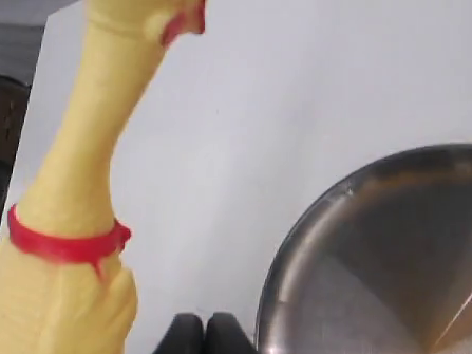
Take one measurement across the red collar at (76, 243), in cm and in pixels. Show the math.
True size ~ 5.8 cm
Endpoints: (10, 233), (123, 250)
Size in the image = sqrt((123 - 10)**2 + (250 - 233)**2) = 114 px
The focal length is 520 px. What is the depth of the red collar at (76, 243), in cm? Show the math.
Depth = focal length * true size / size in the image = 520 * 5.8 / 114 = 26.5 cm
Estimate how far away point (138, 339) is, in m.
0.576
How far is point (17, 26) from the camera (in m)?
1.877
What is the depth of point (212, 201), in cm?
52.1
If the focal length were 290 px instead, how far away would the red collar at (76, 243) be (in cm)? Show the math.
Depth = focal length * true size / size in the image = 290 * 5.8 / 114 = 14.8 cm
